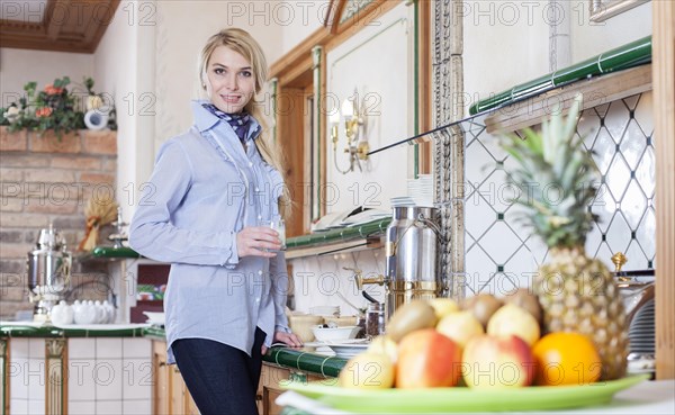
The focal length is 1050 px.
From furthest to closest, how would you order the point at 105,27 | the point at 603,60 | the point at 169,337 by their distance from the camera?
the point at 105,27
the point at 169,337
the point at 603,60

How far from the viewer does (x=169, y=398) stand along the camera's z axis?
414cm

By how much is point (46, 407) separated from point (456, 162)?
2316 mm

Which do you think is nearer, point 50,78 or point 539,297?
point 539,297

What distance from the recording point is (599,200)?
234 cm

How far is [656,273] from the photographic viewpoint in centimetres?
133

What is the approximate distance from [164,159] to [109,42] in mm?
4495

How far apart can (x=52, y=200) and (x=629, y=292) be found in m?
5.06

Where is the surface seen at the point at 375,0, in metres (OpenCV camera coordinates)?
(0.14, -0.78, 3.96)

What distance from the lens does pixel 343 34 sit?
14.6 feet

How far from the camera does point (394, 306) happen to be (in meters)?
2.86

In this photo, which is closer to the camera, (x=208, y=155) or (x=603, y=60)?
(x=603, y=60)

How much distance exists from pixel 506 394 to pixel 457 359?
0.11 metres

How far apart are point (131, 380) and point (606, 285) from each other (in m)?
3.59

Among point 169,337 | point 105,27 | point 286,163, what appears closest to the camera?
point 169,337

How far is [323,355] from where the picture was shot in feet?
8.09

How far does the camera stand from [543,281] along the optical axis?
1.20m

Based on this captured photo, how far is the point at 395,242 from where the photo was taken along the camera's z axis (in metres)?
2.94

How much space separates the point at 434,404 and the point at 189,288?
4.75 feet

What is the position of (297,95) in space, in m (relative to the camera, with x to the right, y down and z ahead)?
(-0.20, -0.57, 5.34)

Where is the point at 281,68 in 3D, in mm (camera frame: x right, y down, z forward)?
(-280, -703, 5305)

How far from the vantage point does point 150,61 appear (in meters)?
5.54
